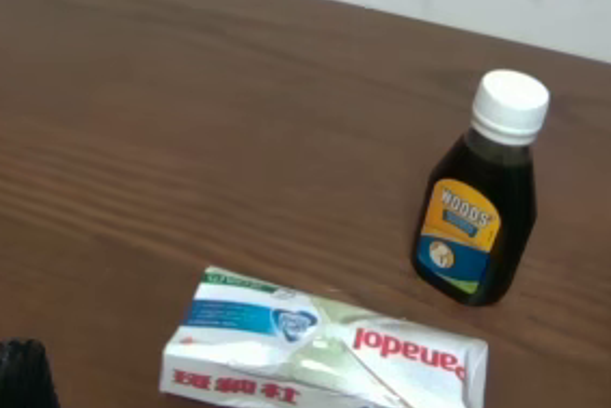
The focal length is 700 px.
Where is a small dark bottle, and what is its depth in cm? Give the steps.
Position in the image: (478, 216)
Opposite edges: (433, 172), (533, 199)
Size in pixels = √((533 - 433)² + (199 - 172)²) = 104 px
Actual size ≈ 4.6 cm
Depth = focal length · actual size / size in pixels = 700 · 4.6 / 104 = 31.0 cm
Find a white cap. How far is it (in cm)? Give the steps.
Position in the image: (506, 111)
Opposite edges: (475, 97), (543, 117)
Size in pixels = √((543 - 475)² + (117 - 97)²) = 71 px
Actual size ≈ 2.9 cm
Depth = focal length · actual size / size in pixels = 700 · 2.9 / 71 = 28.6 cm
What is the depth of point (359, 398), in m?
0.254
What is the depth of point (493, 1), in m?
0.602
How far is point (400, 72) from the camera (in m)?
0.538
